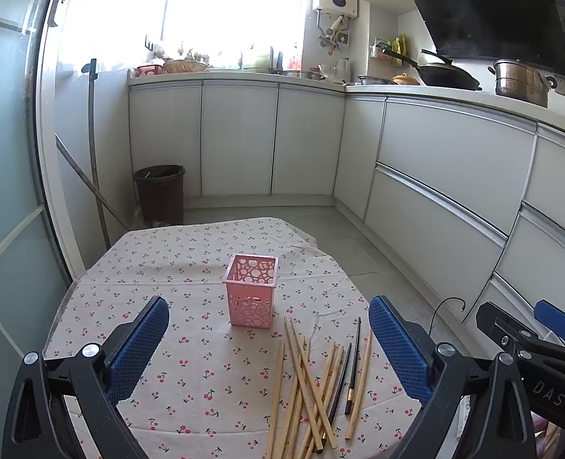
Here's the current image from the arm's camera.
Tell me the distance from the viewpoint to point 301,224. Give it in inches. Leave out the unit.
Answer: 53.4
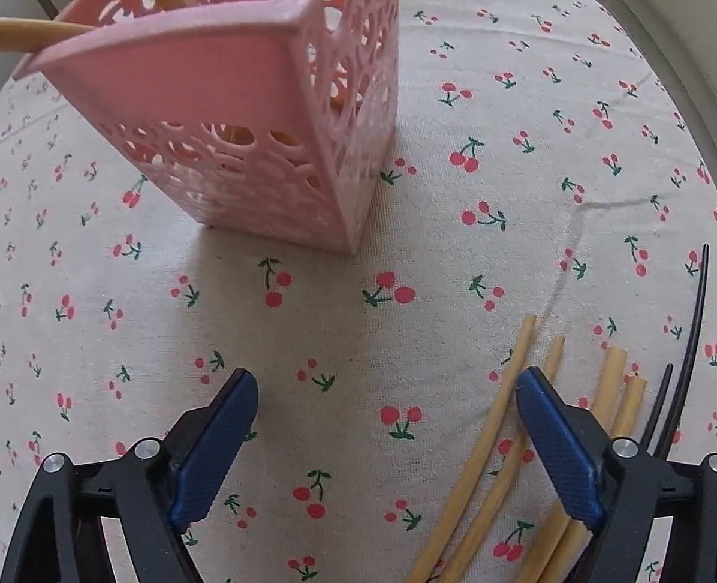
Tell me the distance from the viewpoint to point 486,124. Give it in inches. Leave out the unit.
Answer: 5.7
